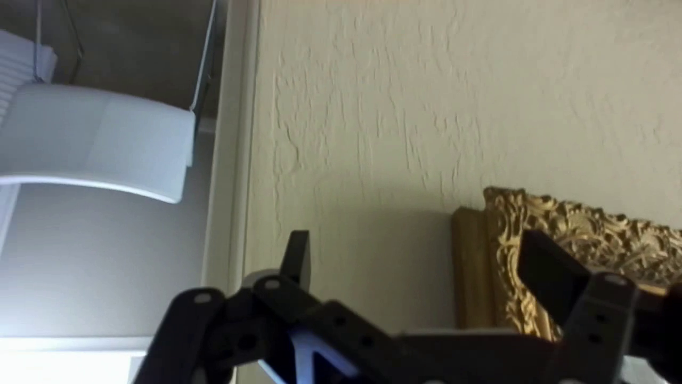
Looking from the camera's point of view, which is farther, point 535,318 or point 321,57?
point 321,57

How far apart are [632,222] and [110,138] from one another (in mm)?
1146

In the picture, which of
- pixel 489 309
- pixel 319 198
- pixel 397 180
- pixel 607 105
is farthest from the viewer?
pixel 607 105

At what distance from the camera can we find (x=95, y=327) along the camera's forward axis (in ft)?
5.141

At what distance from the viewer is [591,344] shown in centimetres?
8.3

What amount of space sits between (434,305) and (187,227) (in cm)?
172.8

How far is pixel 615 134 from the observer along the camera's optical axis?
353 mm

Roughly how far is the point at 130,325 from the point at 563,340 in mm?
1850

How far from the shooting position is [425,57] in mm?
309

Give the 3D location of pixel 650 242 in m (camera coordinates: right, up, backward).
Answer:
(0.192, -0.030, -0.245)

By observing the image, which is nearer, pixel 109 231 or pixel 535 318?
pixel 535 318

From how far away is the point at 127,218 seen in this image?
67.56 inches

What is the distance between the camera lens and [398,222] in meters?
0.247

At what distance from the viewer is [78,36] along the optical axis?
1.503m

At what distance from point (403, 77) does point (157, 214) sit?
1.720 m

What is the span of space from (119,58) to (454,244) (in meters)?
1.868

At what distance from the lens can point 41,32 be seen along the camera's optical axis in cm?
147.2

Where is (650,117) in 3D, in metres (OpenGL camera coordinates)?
(0.298, 0.075, -0.380)

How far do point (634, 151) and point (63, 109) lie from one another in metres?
1.259

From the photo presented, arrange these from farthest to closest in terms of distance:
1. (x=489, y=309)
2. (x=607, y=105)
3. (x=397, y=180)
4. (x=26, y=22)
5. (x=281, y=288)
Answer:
(x=26, y=22), (x=607, y=105), (x=397, y=180), (x=489, y=309), (x=281, y=288)

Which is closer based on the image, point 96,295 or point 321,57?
point 321,57

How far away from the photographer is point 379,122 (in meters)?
0.272

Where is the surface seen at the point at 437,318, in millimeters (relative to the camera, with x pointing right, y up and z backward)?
(55, -73, -231)
